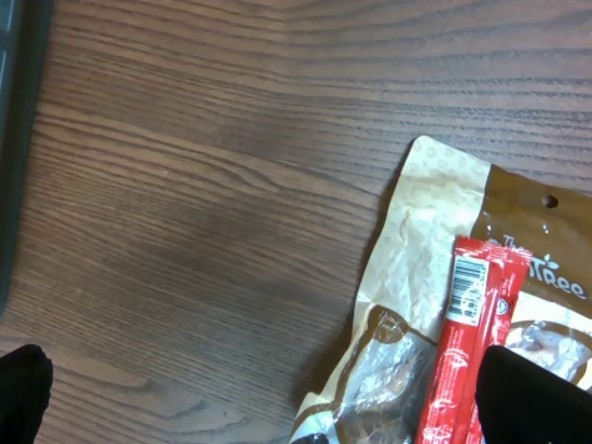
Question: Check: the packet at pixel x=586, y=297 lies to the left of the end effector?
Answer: nope

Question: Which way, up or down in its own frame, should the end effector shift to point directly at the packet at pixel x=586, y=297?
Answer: down

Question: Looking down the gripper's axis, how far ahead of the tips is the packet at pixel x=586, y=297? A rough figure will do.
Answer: 4 in

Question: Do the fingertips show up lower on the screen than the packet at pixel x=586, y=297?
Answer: yep

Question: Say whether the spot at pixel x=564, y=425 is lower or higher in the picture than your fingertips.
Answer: lower

